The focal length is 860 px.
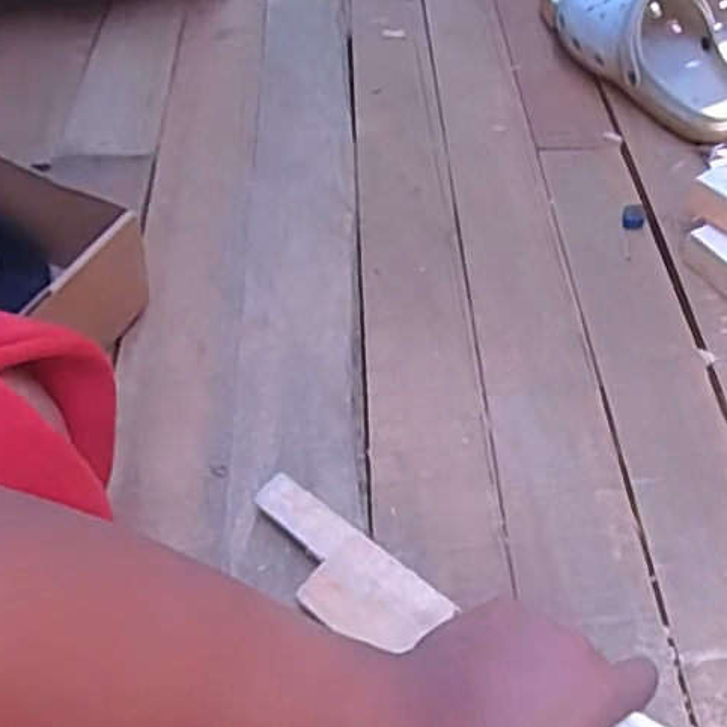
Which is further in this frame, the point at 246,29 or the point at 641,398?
the point at 246,29

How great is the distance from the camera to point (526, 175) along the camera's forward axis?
77.9 centimetres

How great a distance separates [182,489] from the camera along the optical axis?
0.607 metres

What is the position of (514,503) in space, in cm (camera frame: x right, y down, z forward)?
(10.3, 9.4, 57.7)

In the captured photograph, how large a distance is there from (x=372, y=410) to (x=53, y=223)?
0.882 ft

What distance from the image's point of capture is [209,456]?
2.014 ft

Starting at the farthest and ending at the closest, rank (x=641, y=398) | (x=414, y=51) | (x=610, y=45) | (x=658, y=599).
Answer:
1. (x=414, y=51)
2. (x=610, y=45)
3. (x=641, y=398)
4. (x=658, y=599)

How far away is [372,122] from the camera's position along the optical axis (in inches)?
34.29

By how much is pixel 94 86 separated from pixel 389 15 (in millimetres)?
334

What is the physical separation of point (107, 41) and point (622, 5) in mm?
551

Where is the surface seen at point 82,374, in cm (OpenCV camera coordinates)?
(-13.7, 0.4, 44.8)

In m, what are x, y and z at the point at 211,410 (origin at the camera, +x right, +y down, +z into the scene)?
(-0.106, 0.032, 0.639)

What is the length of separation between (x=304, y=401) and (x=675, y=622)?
290 mm

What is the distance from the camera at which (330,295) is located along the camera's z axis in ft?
2.285

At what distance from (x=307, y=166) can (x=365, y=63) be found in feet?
0.682

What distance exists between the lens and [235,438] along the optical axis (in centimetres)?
61.8

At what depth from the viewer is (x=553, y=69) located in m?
0.906

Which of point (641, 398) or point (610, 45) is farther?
point (610, 45)

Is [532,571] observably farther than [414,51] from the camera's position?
No

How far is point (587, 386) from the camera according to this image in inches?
24.43

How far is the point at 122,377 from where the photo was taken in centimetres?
66.2

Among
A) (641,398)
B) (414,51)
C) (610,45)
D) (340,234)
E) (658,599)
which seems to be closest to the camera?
(658,599)

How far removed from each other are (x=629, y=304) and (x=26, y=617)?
52.0 centimetres
